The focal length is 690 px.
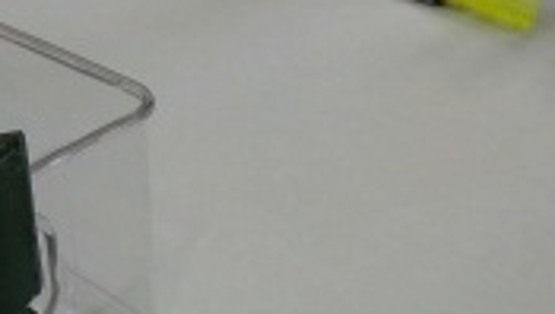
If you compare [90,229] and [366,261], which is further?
[366,261]

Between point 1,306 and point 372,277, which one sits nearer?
point 1,306

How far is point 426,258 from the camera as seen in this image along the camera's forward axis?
9.40 inches

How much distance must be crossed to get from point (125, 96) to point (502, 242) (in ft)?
0.501

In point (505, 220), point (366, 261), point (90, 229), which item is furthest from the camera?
point (505, 220)

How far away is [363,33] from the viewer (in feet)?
1.323

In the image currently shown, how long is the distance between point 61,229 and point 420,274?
129 mm

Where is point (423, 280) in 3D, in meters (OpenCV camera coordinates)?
(0.049, 0.041, 0.228)

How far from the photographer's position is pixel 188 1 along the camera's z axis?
1.401ft

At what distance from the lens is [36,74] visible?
0.595 ft

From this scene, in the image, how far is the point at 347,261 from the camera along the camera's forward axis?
9.22 inches

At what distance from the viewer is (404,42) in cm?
39.9

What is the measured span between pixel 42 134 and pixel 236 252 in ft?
0.253

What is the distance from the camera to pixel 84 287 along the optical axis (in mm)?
159

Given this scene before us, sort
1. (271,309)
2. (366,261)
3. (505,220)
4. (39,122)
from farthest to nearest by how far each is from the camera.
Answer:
1. (505,220)
2. (366,261)
3. (271,309)
4. (39,122)

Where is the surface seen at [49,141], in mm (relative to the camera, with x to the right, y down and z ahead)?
(-62, -4, 190)

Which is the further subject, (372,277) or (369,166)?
(369,166)

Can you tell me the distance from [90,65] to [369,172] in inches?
5.63

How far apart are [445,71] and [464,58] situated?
2.3cm

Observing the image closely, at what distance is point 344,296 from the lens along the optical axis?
220 millimetres

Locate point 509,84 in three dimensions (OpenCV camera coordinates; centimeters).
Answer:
(12.4, -3.9, 36.2)

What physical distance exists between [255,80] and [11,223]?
0.864 ft

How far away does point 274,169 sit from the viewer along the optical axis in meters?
0.278
